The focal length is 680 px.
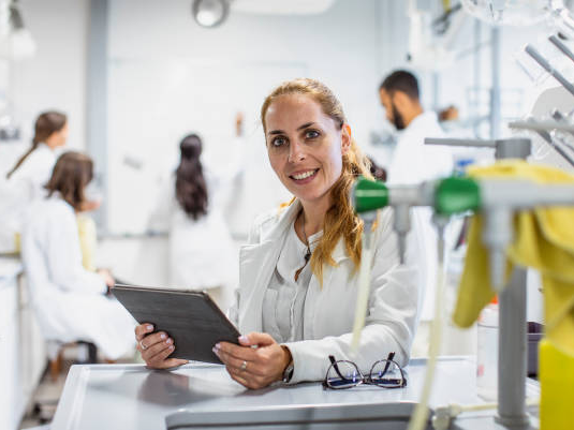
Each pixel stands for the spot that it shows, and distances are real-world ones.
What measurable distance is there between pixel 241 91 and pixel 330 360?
360 cm

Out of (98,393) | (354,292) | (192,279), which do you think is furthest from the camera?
(192,279)

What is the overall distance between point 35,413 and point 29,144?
184 cm

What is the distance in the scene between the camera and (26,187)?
11.6ft

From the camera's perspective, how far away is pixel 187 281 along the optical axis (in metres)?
4.19

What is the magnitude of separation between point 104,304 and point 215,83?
1923 mm

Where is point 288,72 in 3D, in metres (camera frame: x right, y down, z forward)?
(0.01, -0.96, 4.59)

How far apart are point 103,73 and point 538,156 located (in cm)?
366

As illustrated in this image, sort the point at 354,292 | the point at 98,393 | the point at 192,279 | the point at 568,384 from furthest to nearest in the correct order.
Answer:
the point at 192,279 > the point at 354,292 > the point at 98,393 > the point at 568,384

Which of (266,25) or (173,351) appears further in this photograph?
(266,25)

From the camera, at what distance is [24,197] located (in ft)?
11.6

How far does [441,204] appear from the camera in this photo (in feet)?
1.86

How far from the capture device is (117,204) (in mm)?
4439

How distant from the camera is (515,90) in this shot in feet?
9.85

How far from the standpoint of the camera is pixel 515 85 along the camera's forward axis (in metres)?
3.12

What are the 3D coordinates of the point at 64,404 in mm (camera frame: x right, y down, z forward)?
(-327, 279, 1007)

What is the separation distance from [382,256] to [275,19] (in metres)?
3.52

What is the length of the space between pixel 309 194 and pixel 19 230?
2.38 m

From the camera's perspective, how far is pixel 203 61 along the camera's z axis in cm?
450

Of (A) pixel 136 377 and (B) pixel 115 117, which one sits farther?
(B) pixel 115 117

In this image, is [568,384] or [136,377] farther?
[136,377]

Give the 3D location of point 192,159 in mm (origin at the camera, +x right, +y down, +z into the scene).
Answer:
(-551, -326, 3981)

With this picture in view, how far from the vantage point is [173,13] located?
4.46 meters
